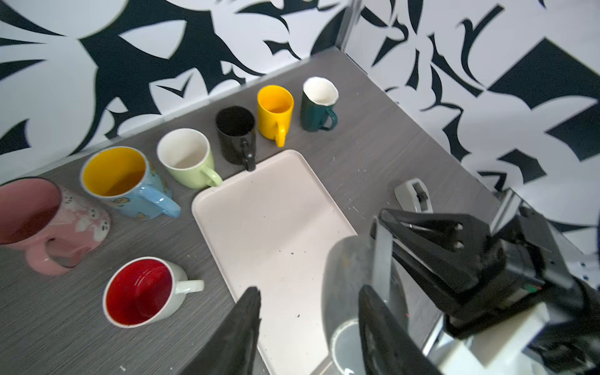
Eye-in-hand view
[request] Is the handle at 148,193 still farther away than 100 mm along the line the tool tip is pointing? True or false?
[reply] True.
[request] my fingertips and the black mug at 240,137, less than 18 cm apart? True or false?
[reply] False.
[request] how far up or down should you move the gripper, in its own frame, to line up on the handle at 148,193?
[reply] 77 mm down.
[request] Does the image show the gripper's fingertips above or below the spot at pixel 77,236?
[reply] Below.
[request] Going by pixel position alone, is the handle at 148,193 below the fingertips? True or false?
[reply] False.
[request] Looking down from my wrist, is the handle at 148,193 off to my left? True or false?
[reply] True.
